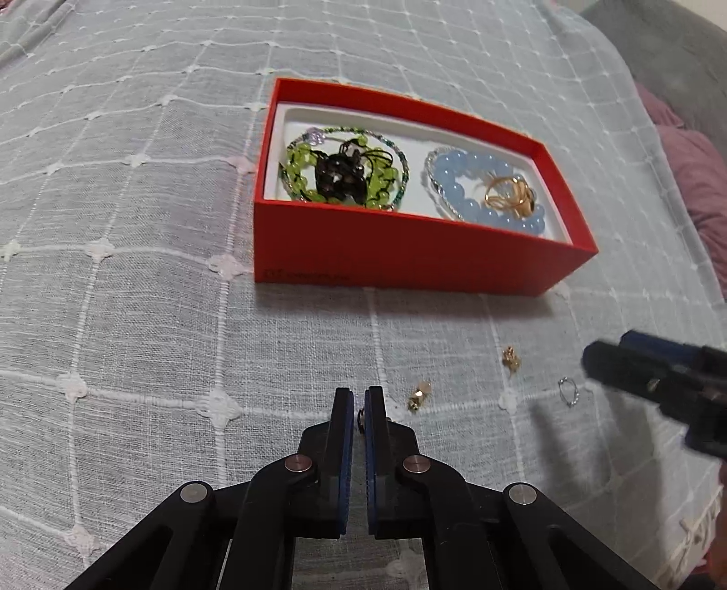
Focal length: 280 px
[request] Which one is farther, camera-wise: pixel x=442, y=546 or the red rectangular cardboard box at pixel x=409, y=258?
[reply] The red rectangular cardboard box at pixel x=409, y=258
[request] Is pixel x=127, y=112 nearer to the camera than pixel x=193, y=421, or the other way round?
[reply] Pixel x=193, y=421
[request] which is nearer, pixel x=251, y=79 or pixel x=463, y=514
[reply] Pixel x=463, y=514
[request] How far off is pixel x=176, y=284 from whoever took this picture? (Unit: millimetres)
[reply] Roughly 138 millimeters
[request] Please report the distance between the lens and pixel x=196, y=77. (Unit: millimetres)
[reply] Roughly 215 millimeters
